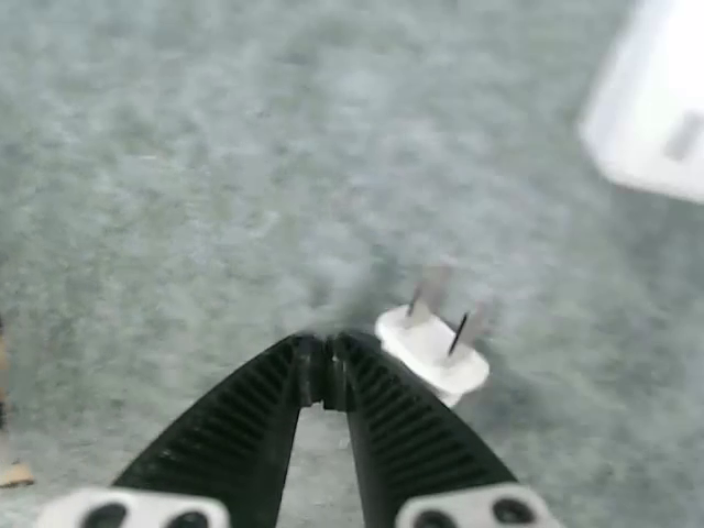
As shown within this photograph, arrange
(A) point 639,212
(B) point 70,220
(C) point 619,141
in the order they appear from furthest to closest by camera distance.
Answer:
1. (B) point 70,220
2. (A) point 639,212
3. (C) point 619,141

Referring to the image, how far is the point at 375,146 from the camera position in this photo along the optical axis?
0.10 m

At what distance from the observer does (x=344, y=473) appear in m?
0.15

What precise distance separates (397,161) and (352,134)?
0.42 inches

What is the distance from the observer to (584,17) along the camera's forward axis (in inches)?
3.34

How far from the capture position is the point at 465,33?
8.9 centimetres

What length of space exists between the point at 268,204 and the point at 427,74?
44mm

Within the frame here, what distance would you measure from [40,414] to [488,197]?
155mm

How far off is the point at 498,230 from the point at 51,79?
3.98 inches

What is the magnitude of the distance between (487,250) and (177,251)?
0.07 meters

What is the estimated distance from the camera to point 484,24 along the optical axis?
0.288 feet

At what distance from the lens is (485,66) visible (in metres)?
0.09

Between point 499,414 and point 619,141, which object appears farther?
point 499,414

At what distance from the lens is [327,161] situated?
0.10 meters

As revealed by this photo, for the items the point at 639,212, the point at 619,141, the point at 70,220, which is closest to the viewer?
the point at 619,141

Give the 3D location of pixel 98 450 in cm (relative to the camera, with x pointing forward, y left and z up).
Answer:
(16.2, 8.6, -6.1)

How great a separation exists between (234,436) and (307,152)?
2.27 inches

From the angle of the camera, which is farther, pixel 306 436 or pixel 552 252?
pixel 306 436

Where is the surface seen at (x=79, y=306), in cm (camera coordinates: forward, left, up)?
(13.5, 7.7, -1.1)

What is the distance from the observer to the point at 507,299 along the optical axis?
0.367 feet

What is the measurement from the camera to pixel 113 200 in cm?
11.8

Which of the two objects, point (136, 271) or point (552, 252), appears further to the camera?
point (136, 271)

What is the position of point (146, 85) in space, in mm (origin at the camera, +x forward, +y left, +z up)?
(104, 45, 37)
